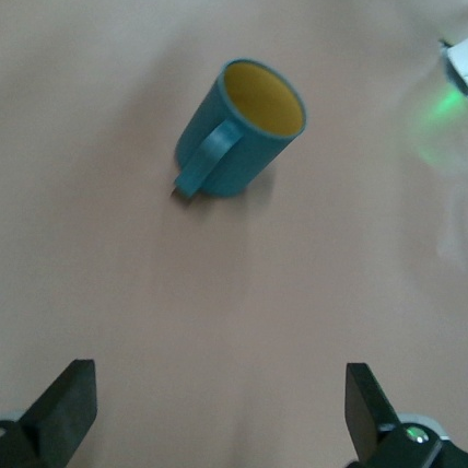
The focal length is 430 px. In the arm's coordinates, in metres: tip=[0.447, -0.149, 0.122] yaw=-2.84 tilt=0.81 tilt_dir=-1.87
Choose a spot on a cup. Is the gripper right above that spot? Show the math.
Cup: pixel (250, 140)
Going straight down, the gripper lands at: (127, 408)
Error right in the image ≈ 0.048 m
Error up in the image ≈ 0.177 m
Image right, in the arm's axes = (cos(yaw), sin(yaw)) = (cos(-2.84), sin(-2.84)) = (-0.955, -0.297)
Image up, in the arm's axes = (-sin(yaw), cos(yaw)) = (0.297, -0.955)
Move = error right · image right + error up · image up = 0.048 · (-0.955, -0.297) + 0.177 · (0.297, -0.955) = (0.007, -0.183) m
New position = tip + move = (0.447, -0.149) + (0.007, -0.183) = (0.454, -0.332) m
Distance to move = √(0.007² + (-0.183)²) = 0.183 m
Lined up (within 0.02 m)? 0.183 ≥ 0.02, so no
